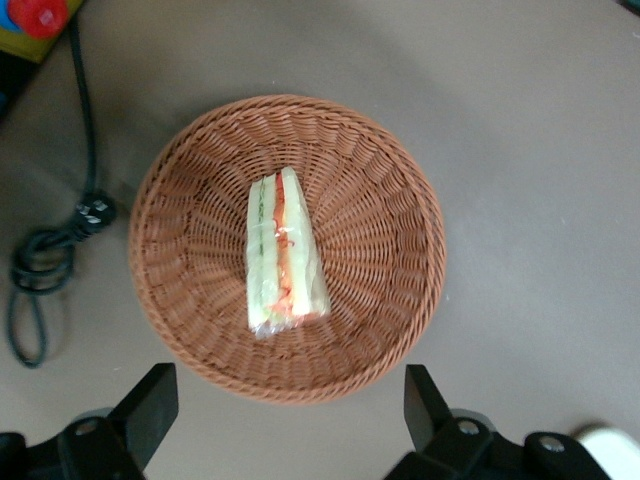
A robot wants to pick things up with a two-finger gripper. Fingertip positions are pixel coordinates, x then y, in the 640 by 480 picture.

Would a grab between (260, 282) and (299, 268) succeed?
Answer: No

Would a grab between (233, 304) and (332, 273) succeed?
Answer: Yes

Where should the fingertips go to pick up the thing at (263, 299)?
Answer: [[234, 288], [326, 262]]

